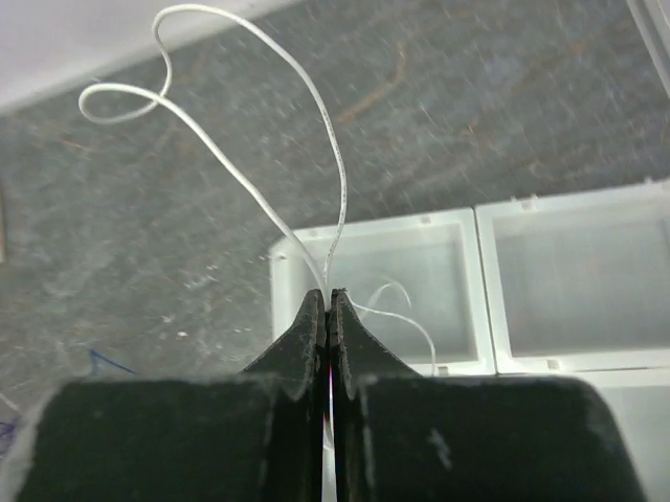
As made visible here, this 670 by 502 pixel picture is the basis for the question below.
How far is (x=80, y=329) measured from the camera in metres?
0.462

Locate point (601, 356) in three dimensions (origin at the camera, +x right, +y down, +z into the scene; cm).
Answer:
(17.4, 6.8, 26.3)

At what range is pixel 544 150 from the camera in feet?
1.222

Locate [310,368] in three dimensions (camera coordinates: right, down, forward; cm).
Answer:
(-0.5, 2.3, 8.2)

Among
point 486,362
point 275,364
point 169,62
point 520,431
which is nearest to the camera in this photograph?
point 520,431

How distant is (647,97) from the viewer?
359 mm

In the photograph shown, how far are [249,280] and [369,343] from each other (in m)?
0.338

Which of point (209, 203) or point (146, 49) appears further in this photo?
point (146, 49)

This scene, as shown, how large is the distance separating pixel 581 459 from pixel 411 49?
0.459 m

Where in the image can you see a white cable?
(261, 63)

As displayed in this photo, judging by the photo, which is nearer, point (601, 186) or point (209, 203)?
point (601, 186)

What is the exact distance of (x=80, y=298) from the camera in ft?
1.542

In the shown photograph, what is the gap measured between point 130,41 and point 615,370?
613mm

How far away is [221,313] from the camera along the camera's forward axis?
0.422m

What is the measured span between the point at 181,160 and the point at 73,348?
0.809 ft

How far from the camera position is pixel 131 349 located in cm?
44.1

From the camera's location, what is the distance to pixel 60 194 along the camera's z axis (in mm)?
507

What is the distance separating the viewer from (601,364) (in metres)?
0.262
